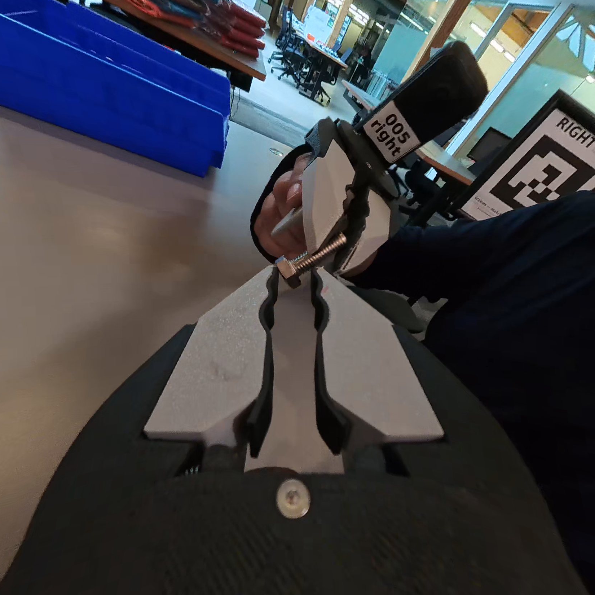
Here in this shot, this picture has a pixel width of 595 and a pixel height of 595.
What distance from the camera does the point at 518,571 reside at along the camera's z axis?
0.042 metres

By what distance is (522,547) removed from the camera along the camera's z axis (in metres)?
0.048

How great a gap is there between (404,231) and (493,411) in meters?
0.284

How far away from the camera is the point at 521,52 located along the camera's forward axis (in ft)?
12.289

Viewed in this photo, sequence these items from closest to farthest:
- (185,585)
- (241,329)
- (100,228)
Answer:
(185,585) < (241,329) < (100,228)

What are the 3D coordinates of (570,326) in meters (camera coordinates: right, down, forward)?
(0.262, 0.027, 0.280)

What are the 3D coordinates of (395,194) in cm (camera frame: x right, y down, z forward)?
(7.7, -8.1, 22.8)

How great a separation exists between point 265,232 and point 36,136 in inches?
13.20

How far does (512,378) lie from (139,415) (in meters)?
0.348

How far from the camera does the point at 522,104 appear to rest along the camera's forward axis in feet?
12.747

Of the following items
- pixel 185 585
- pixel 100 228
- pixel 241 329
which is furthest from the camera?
pixel 100 228

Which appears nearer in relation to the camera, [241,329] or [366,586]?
[366,586]

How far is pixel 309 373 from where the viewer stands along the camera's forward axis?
0.960 feet

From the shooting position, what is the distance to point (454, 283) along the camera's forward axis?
43.2 cm

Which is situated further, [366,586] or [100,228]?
[100,228]

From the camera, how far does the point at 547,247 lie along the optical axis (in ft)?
1.097

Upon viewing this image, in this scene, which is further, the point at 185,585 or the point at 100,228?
the point at 100,228

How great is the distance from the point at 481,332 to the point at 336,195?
11.40 inches

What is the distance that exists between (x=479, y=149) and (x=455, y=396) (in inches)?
145.53

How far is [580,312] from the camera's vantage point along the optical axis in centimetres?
28.0

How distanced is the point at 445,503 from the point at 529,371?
31.6cm

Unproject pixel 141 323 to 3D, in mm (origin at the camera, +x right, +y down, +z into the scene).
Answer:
(-134, 22, 250)

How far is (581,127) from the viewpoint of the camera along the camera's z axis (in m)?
0.637
